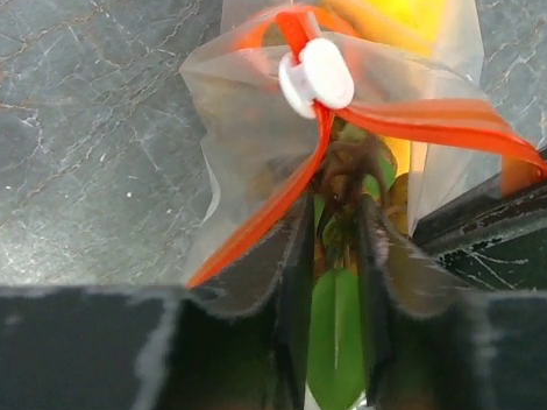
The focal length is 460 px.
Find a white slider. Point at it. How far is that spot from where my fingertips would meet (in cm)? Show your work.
Where the fingertips would meet: at (334, 203), depth ≈ 14.9 cm
White slider: at (322, 78), depth ≈ 9.5 cm
Forward = object depth − fingertip depth = 9.5 − 14.9 = -5.4 cm
Right of the fingertips ≈ -0.1 cm
Down from the fingertips ≈ -3.3 cm
Straight-line distance = √(forward² + right² + down²) = √((-5.4)² + (-0.1)² + (-3.3)²) = 6.3 cm
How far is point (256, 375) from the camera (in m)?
0.055
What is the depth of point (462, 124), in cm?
9.1
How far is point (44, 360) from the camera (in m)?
0.030
